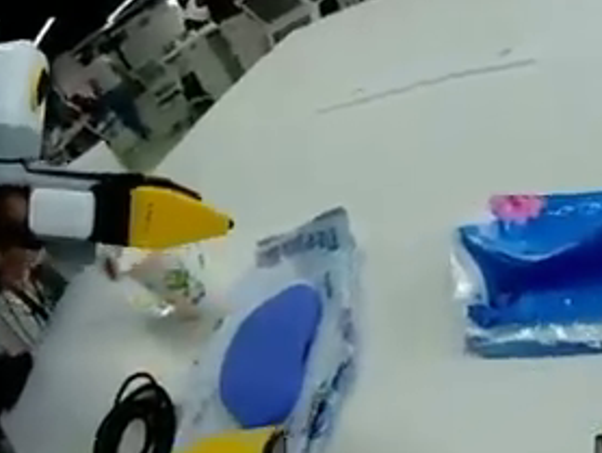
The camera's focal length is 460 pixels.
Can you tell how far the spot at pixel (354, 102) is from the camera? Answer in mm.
569

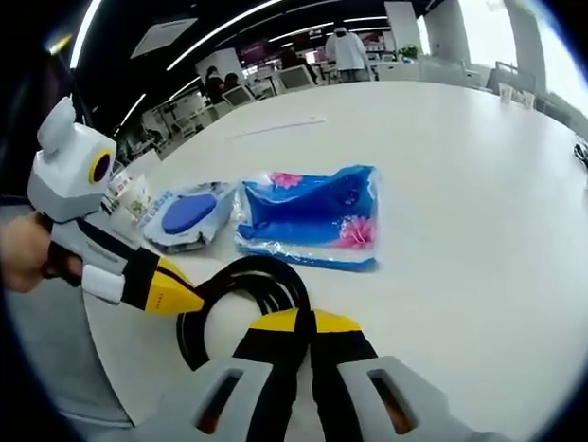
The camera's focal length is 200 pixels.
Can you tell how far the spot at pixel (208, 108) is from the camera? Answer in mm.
3297

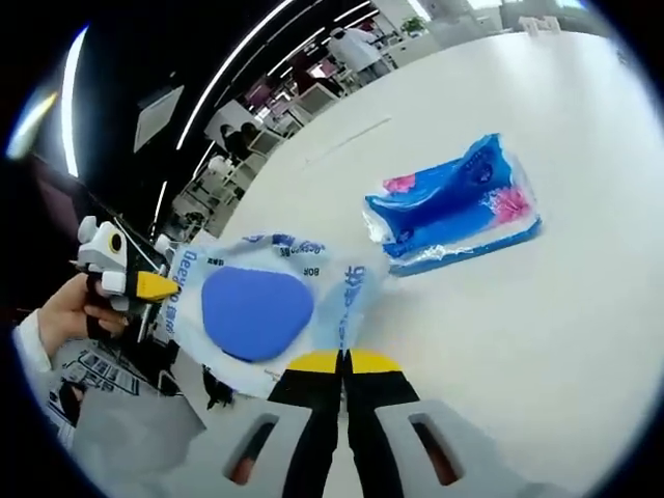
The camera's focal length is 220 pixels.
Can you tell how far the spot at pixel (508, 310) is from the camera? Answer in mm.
100

